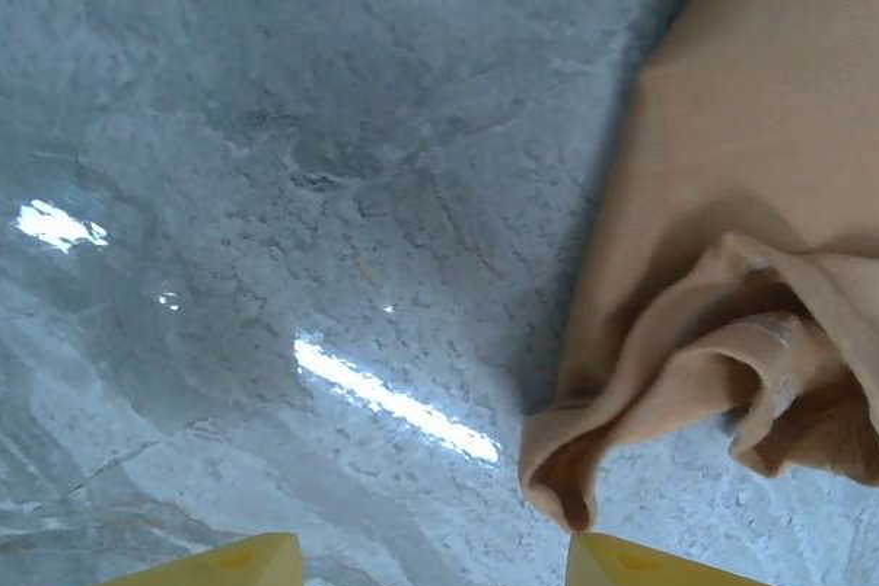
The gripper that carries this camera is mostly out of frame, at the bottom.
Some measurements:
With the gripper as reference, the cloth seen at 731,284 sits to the right.
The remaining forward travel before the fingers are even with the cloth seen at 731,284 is 35mm.
